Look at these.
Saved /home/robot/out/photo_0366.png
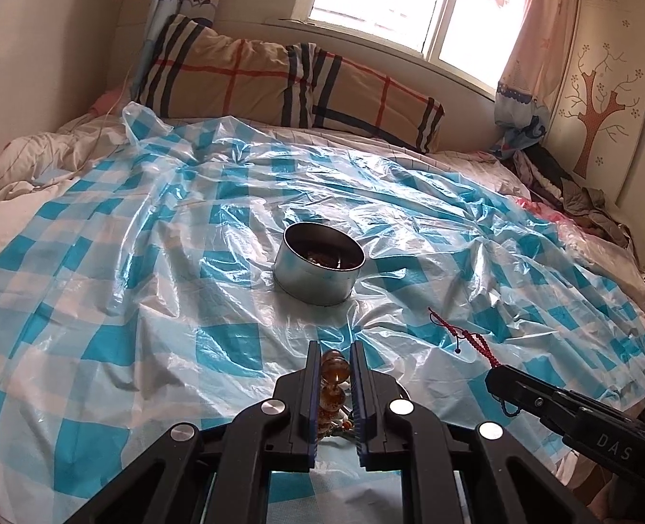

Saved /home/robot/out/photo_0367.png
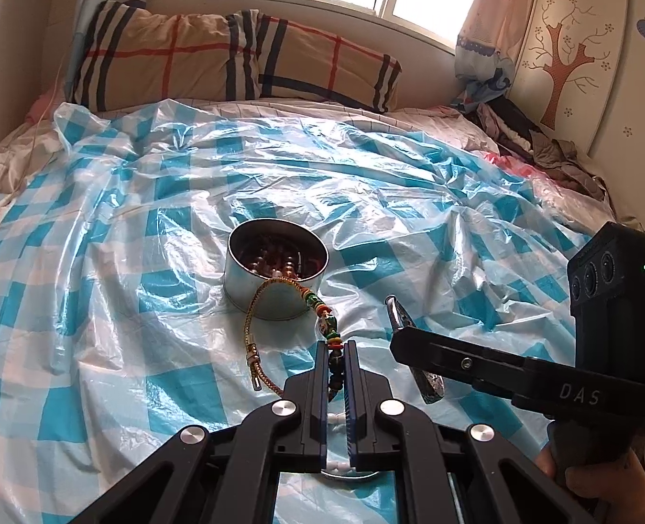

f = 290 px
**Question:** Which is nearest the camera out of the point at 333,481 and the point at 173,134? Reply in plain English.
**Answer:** I'd say the point at 333,481.

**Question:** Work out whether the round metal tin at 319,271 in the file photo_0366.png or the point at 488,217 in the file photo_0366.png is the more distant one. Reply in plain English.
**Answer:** Probably the point at 488,217 in the file photo_0366.png.

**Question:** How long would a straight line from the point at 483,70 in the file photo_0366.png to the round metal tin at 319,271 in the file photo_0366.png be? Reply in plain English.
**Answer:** Looks like 163.9 centimetres.

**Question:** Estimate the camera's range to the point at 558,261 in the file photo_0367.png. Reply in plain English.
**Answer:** Somewhere near 42.8 centimetres.

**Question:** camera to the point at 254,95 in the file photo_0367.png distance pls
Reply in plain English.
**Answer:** The camera is 83.7 centimetres from the point at 254,95 in the file photo_0367.png.

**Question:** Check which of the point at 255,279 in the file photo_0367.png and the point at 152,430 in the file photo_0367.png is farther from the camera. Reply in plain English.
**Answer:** The point at 255,279 in the file photo_0367.png is more distant.

